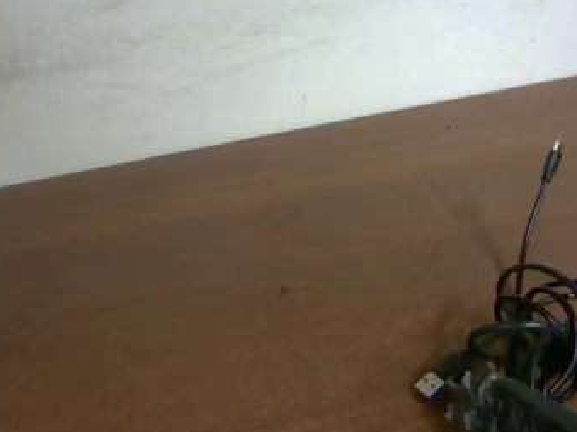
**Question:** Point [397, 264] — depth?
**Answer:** 40.4cm from the camera.

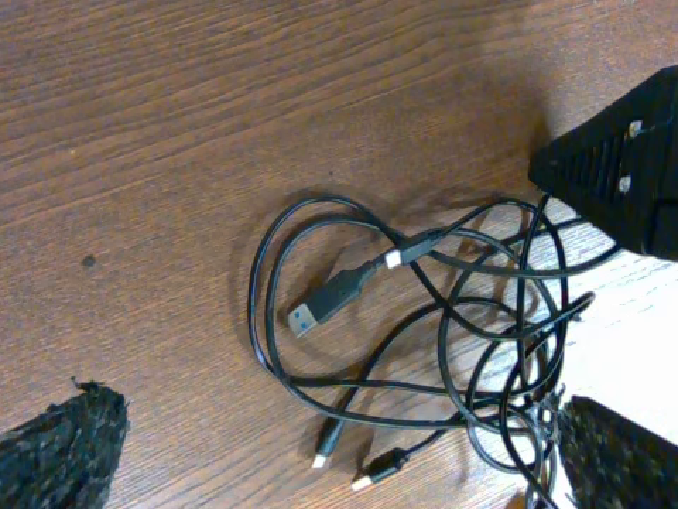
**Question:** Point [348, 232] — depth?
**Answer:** 22.6cm from the camera.

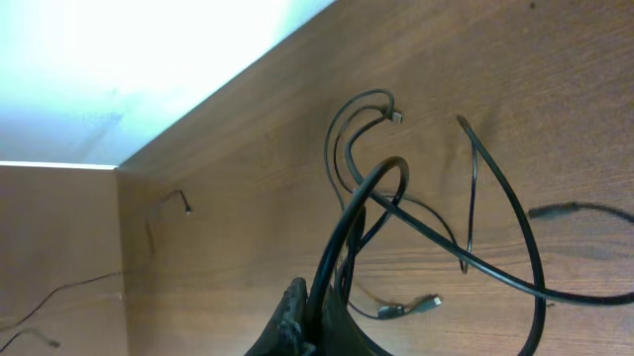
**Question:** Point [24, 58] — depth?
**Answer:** 52.1cm from the camera.

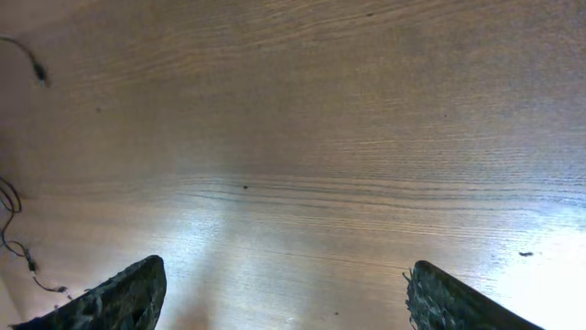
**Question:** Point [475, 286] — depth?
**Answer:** 29.2cm from the camera.

